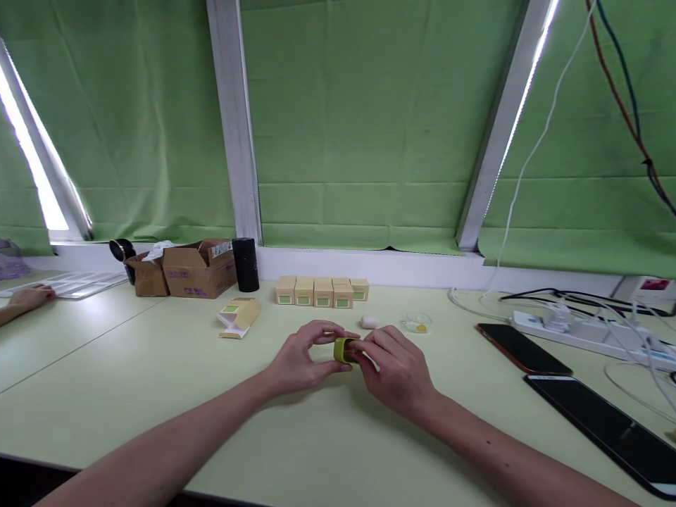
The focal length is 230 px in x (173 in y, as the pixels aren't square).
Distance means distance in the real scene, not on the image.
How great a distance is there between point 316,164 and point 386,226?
1.211ft

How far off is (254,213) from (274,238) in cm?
14.4

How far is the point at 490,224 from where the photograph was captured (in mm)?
781

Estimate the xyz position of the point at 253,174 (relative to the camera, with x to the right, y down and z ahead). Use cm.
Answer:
(-28.3, -35.2, 72.0)

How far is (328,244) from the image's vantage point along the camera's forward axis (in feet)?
2.725

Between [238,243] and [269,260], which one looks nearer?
[238,243]

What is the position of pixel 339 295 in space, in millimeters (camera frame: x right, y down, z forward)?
(2, 148, 610)

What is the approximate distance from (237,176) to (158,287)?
0.524 meters

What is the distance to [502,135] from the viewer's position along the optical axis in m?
0.671

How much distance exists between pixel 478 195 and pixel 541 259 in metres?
0.326

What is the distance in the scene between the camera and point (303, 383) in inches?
11.41

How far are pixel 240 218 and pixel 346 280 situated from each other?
470 mm

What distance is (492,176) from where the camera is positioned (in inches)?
28.60

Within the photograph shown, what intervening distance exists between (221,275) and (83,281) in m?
0.563

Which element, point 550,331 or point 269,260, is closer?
point 550,331

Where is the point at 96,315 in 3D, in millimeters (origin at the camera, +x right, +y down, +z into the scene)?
(-646, 220, 524)

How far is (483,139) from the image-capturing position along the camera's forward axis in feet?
2.309

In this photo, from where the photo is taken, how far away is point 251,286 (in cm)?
69.6

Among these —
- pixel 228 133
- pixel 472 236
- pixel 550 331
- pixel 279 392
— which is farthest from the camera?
pixel 472 236

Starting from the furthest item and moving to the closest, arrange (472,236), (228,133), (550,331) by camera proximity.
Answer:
(472,236) → (228,133) → (550,331)

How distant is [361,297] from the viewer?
667mm

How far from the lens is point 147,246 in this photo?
809 mm

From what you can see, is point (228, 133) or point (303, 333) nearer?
point (303, 333)
